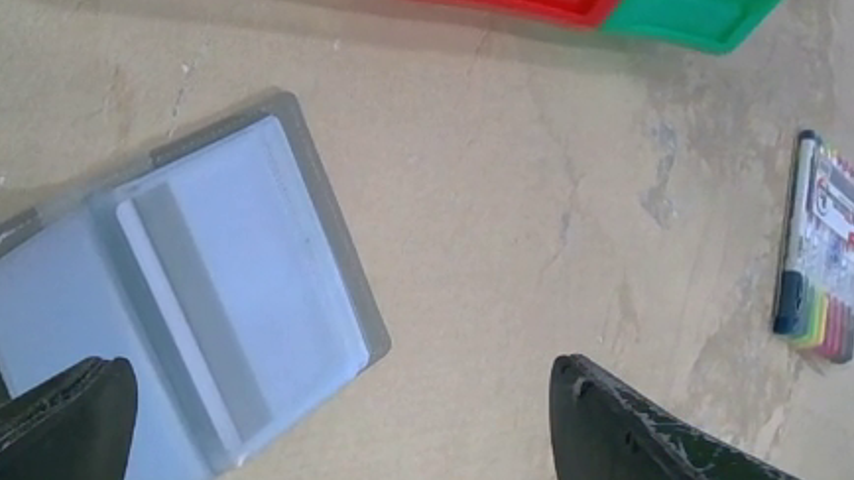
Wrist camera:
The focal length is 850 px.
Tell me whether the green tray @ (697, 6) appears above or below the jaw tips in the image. above
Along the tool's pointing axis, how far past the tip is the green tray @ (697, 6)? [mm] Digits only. 269
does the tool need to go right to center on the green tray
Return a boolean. true
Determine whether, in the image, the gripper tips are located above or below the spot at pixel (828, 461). above
